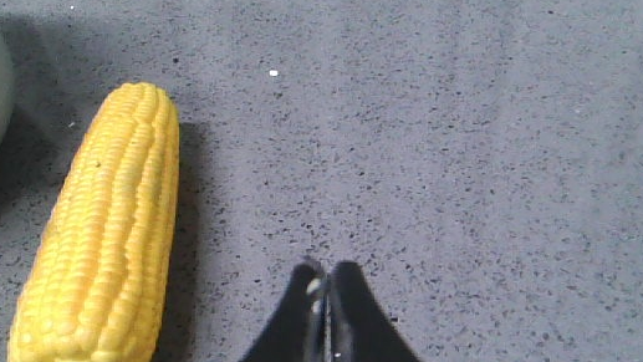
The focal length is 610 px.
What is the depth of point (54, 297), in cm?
20.4
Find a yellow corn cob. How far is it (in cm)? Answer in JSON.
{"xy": [90, 305], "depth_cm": 20.3}
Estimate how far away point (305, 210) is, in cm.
29.2
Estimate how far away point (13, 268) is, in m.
0.274
